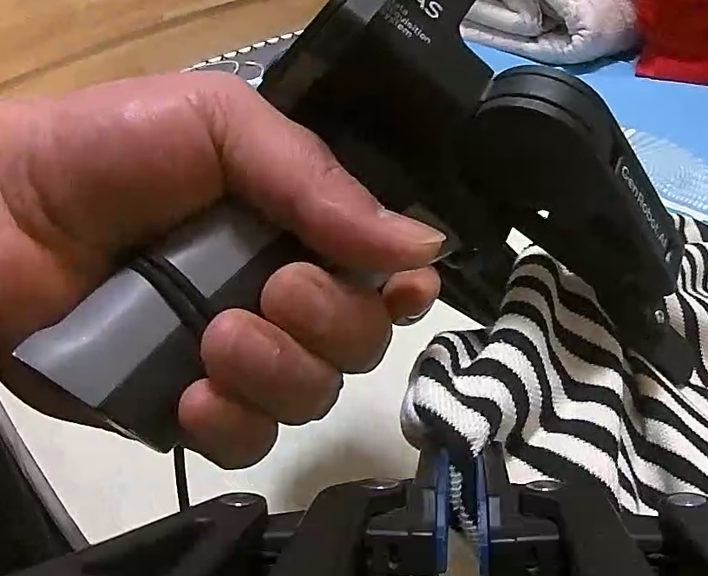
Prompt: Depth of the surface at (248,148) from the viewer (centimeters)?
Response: 16.5 centimetres

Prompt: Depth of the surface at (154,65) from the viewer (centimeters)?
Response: 108.8 centimetres

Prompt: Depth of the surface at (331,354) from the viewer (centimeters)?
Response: 17.4 centimetres

